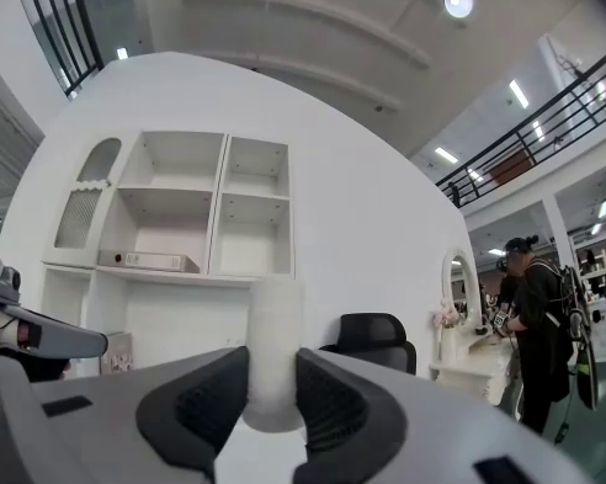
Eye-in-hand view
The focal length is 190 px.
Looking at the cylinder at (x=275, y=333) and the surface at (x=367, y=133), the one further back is the surface at (x=367, y=133).
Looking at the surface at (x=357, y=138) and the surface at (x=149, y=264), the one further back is the surface at (x=357, y=138).
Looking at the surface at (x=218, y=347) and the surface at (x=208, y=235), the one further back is the surface at (x=218, y=347).
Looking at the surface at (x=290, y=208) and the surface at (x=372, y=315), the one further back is the surface at (x=372, y=315).
